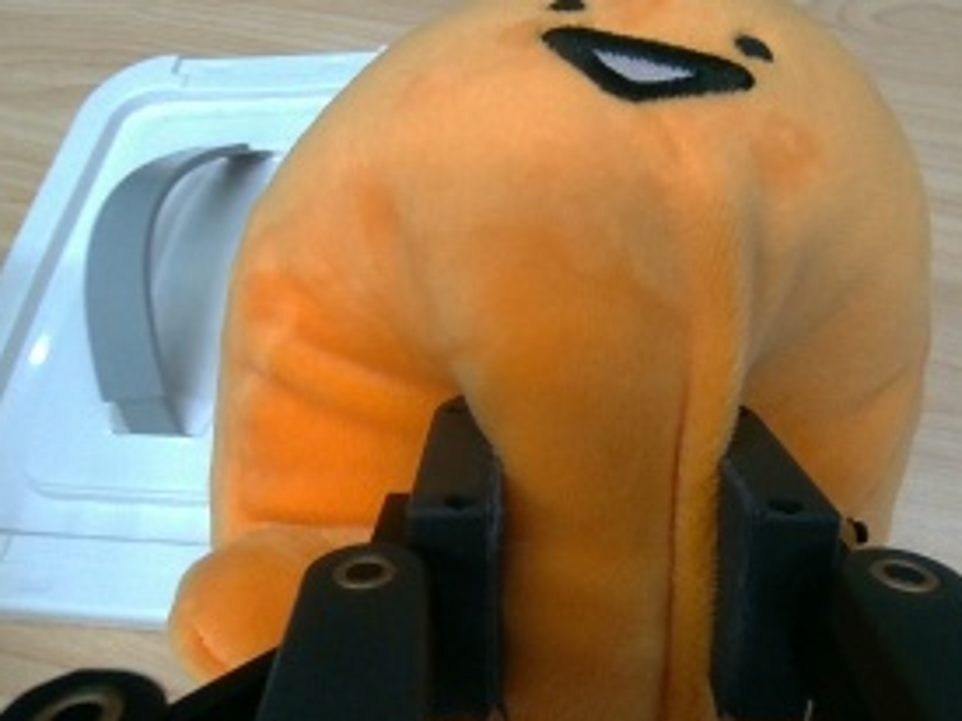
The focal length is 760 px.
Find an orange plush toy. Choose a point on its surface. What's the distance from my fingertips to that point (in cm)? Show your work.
Where the fingertips would meet: pixel (573, 463), depth ≈ 11.2 cm
Orange plush toy: pixel (589, 225), depth ≈ 8.7 cm
Forward = object depth - fingertip depth = 8.7 - 11.2 = -2.5 cm
Right of the fingertips ≈ 0.0 cm
Down from the fingertips ≈ -2.9 cm
Distance = √(forward² + right² + down²) = √((-2.5)² + 0.0² + (-2.9)²) = 3.8 cm
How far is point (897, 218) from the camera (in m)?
0.108
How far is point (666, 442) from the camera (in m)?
0.089
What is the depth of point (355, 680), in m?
0.057
